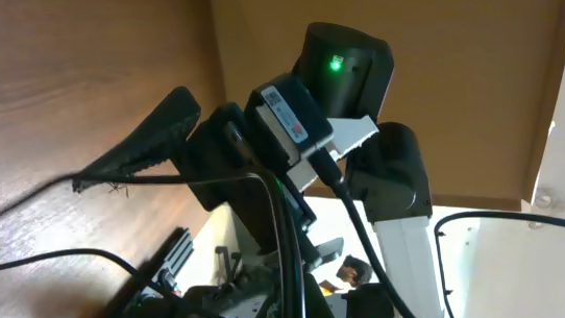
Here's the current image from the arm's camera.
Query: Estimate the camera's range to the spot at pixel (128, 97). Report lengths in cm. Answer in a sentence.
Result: It's 56.8 centimeters away.
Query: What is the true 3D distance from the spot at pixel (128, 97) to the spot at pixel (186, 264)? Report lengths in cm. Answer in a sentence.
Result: It's about 35.1 centimeters.
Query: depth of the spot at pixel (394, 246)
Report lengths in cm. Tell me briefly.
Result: Roughly 31.5 centimeters from the viewpoint.
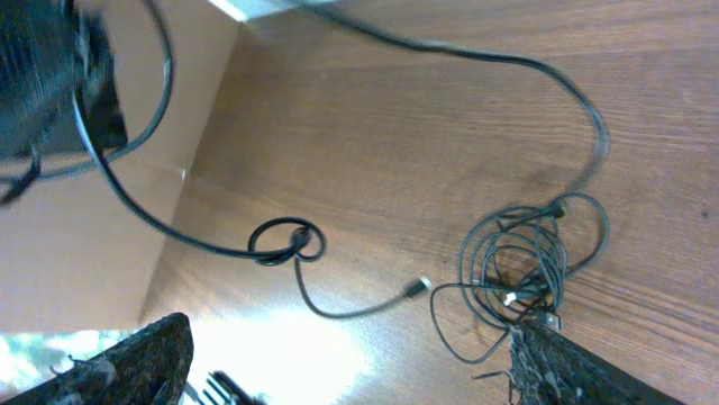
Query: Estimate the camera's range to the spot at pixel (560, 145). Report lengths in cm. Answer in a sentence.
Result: It's 40.5 centimeters away.
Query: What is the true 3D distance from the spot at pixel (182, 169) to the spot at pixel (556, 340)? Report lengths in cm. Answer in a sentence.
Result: It's about 95.1 centimeters.
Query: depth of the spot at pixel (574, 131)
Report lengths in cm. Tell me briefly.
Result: Roughly 39.9 centimeters from the viewpoint.
